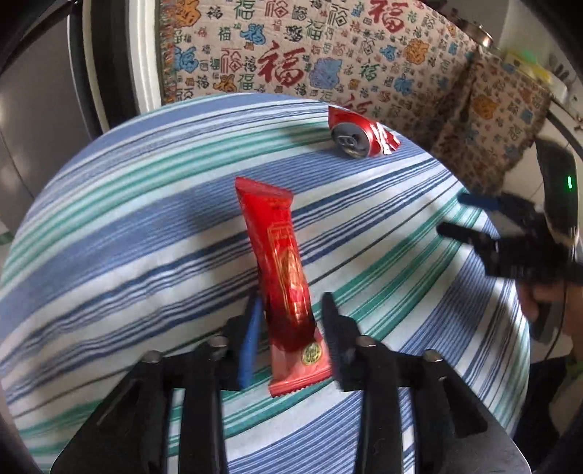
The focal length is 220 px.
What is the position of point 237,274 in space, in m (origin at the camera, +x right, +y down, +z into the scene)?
(-0.034, 0.021, 0.142)

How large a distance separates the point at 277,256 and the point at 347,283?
6.3 centimetres

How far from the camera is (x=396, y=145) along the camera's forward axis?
0.233m

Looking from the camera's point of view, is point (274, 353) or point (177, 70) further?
point (177, 70)

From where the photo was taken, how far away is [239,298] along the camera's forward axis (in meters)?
0.133

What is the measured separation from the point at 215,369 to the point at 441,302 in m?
0.176

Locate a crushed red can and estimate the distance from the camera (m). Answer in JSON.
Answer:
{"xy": [359, 135], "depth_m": 0.211}

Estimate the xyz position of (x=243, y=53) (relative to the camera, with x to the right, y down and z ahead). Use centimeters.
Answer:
(-10.9, -43.8, 38.2)

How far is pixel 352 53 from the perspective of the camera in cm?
41.6

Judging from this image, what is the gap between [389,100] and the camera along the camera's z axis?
56.0 cm

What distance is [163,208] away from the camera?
6.39 inches

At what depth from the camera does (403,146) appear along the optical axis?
0.301m

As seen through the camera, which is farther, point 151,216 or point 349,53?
point 349,53

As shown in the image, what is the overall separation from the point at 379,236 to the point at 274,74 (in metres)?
0.505

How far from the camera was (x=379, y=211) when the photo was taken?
199 mm

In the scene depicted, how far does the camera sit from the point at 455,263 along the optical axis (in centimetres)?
17.9

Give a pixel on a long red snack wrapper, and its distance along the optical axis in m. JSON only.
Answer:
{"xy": [281, 263], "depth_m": 0.113}

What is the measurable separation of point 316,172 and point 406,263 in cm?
12.1

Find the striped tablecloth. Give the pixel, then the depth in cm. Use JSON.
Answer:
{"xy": [128, 237], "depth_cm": 14.2}

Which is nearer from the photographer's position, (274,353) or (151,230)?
(274,353)
